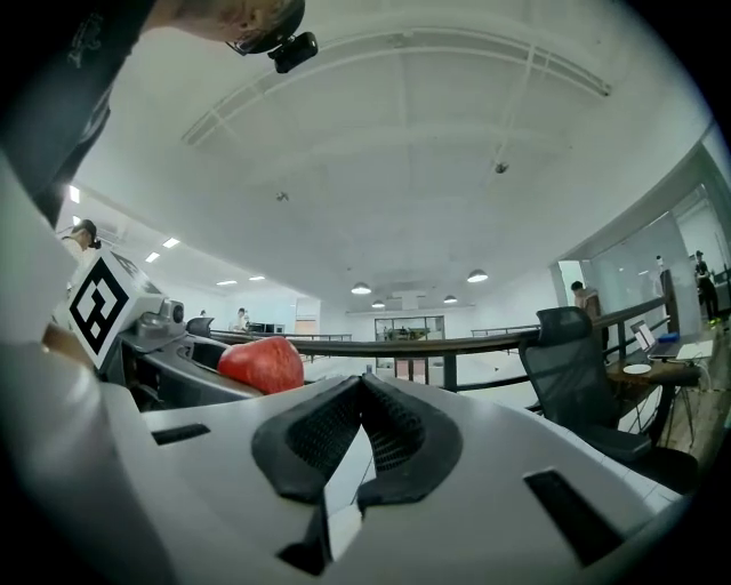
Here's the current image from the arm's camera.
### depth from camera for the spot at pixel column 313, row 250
~169.6 inches

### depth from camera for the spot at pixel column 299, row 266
~174.0 inches

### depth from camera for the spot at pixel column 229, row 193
~92.8 inches

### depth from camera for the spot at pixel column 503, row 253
~146.8 inches

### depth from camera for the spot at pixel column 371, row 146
~80.3 inches

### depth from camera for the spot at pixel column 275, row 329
~158.2 inches

